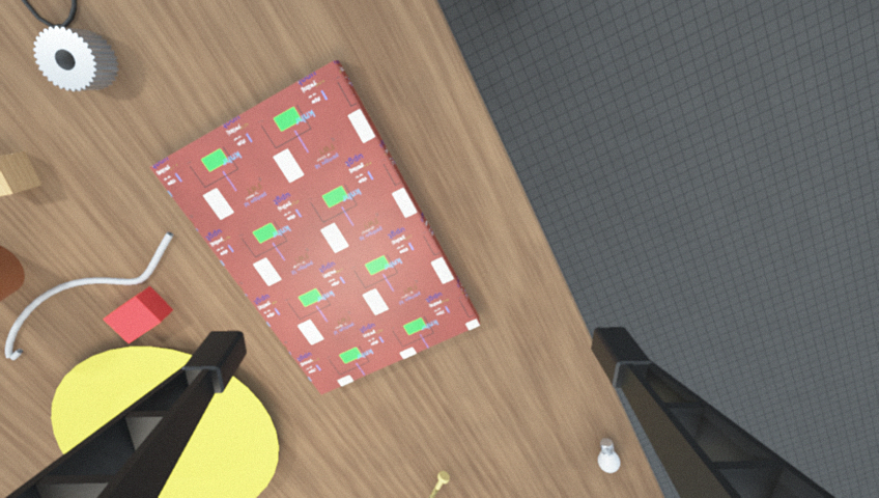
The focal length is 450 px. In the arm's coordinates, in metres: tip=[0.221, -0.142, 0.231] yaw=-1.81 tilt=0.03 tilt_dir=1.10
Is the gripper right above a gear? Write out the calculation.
Gear: pixel (87, 55)
Where the gripper would land: (431, 152)
Gap right in the image: about -0.230 m
Gap up in the image: about 0.065 m
Image right, in the arm's axes = (cos(yaw), sin(yaw)) = (cos(-1.81), sin(-1.81)) = (-0.237, -0.972)
Image up, in the arm's axes = (-sin(yaw), cos(yaw)) = (0.972, -0.237)
Move = gap right * image right + gap up * image up = -0.230 * (-0.237, -0.972) + 0.065 * (0.972, -0.237) = (0.118, 0.208) m
New position = tip + move = (0.221, -0.142) + (0.118, 0.208) = (0.339, 0.066) m
Length of the move = sqrt(0.118^2 + 0.208^2) = 0.239 m
Lined up (within 0.02 m)? 0.239 >= 0.02, so no
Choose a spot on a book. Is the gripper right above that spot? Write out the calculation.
Book: pixel (320, 230)
Where the gripper would land: (431, 152)
Gap right in the image: about -0.087 m
Gap up in the image: about -0.060 m
Image right, in the arm's axes = (cos(yaw), sin(yaw)) = (cos(-1.81), sin(-1.81)) = (-0.237, -0.972)
Image up, in the arm's axes = (-sin(yaw), cos(yaw)) = (0.972, -0.237)
Move = gap right * image right + gap up * image up = -0.087 * (-0.237, -0.972) + (-0.060) * (0.972, -0.237) = (-0.038, 0.099) m
New position = tip + move = (0.221, -0.142) + (-0.038, 0.099) = (0.183, -0.043) m
Length of the move = sqrt((-0.038)^2 + 0.099^2) = 0.106 m
Lined up (within 0.02 m)? 0.106 >= 0.02, so no
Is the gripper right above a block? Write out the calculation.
Block: pixel (139, 314)
Where the gripper would land: (431, 152)
Gap right in the image: about -0.244 m
Gap up in the image: about -0.136 m
Image right, in the arm's axes = (cos(yaw), sin(yaw)) = (cos(-1.81), sin(-1.81)) = (-0.237, -0.972)
Image up, in the arm's axes = (-sin(yaw), cos(yaw)) = (0.972, -0.237)
Move = gap right * image right + gap up * image up = -0.244 * (-0.237, -0.972) + (-0.136) * (0.972, -0.237) = (-0.074, 0.269) m
New position = tip + move = (0.221, -0.142) + (-0.074, 0.269) = (0.147, 0.127) m
Length of the move = sqrt((-0.074)^2 + 0.269^2) = 0.279 m
Lined up (within 0.02 m)? 0.279 >= 0.02, so no
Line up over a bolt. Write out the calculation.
Bolt: pixel (442, 479)
Where the gripper would land: (431, 152)
Gap right in the image: about 0.013 m
Gap up in the image: about -0.330 m
Image right, in the arm's axes = (cos(yaw), sin(yaw)) = (cos(-1.81), sin(-1.81)) = (-0.237, -0.972)
Image up, in the arm's axes = (-sin(yaw), cos(yaw)) = (0.972, -0.237)
Move = gap right * image right + gap up * image up = 0.013 * (-0.237, -0.972) + (-0.330) * (0.972, -0.237) = (-0.324, 0.066) m
New position = tip + move = (0.221, -0.142) + (-0.324, 0.066) = (-0.103, -0.076) m
Length of the move = sqrt((-0.324)^2 + 0.066^2) = 0.331 m
Lined up to begin with (within 0.02 m)? 0.331 >= 0.02, so no
